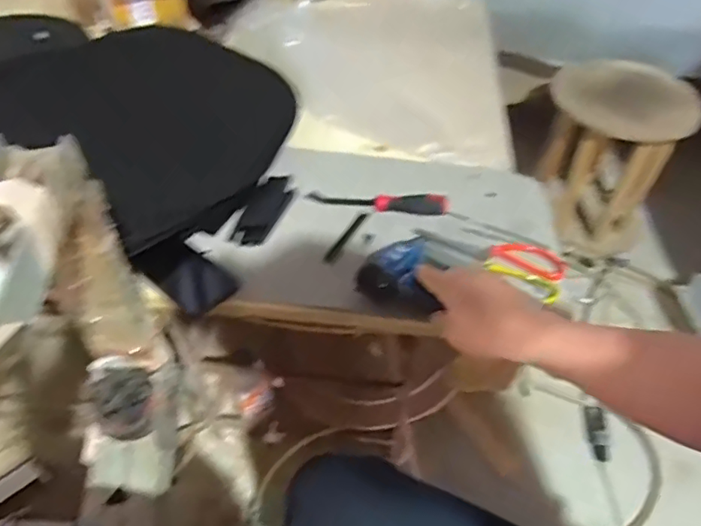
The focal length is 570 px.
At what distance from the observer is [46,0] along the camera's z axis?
1320mm

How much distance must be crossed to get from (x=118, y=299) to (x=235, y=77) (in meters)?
0.594

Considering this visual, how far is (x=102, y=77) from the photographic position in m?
1.063

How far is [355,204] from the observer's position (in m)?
0.831

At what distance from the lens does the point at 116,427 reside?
2.165 feet

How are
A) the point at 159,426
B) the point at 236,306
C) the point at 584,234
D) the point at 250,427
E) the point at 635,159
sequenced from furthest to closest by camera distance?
1. the point at 584,234
2. the point at 635,159
3. the point at 250,427
4. the point at 236,306
5. the point at 159,426

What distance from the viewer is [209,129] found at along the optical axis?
1049mm

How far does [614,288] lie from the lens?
52.31 inches

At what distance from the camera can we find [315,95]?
3.301 feet

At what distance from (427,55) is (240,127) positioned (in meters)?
0.486

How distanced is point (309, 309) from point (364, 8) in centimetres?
84.1

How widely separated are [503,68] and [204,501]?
1.219m

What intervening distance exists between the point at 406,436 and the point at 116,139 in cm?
75.3

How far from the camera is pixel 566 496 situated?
40.94 inches

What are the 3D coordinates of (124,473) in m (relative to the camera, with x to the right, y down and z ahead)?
(-0.260, 0.242, 0.658)

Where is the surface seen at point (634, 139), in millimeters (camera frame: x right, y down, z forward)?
(563, -245, 1142)

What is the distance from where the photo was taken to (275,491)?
3.316 ft

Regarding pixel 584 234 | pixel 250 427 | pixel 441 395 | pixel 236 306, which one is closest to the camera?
pixel 236 306

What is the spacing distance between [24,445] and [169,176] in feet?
1.948

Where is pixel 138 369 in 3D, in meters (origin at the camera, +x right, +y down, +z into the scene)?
(-0.251, 0.126, 0.680)

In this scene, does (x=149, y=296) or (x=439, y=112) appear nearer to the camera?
(x=149, y=296)

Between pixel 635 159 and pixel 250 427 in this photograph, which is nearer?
pixel 250 427
